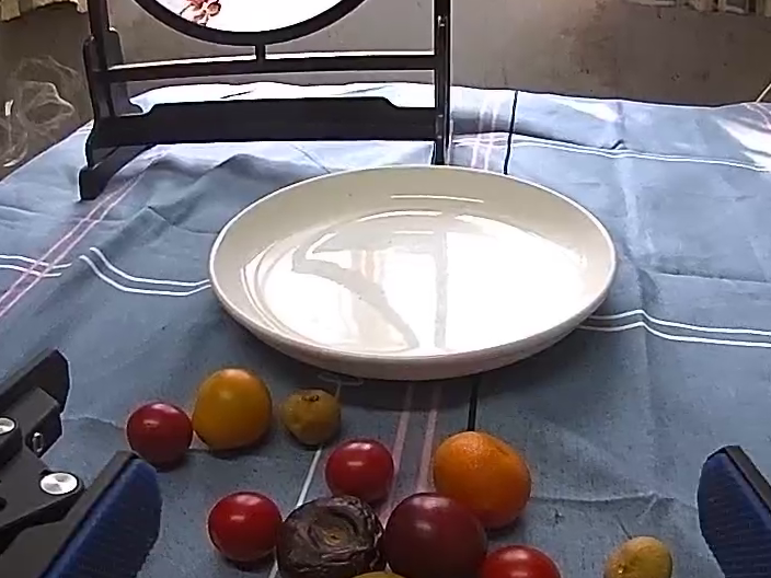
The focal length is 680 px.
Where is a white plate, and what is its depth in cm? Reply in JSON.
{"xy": [387, 274], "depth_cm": 44.8}
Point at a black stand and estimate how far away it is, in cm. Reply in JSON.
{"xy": [126, 130], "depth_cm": 63.2}
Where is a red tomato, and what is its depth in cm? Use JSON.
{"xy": [521, 575], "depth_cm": 22.4}
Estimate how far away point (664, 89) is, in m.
1.24
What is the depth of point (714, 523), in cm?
10.8
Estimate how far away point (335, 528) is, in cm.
24.9
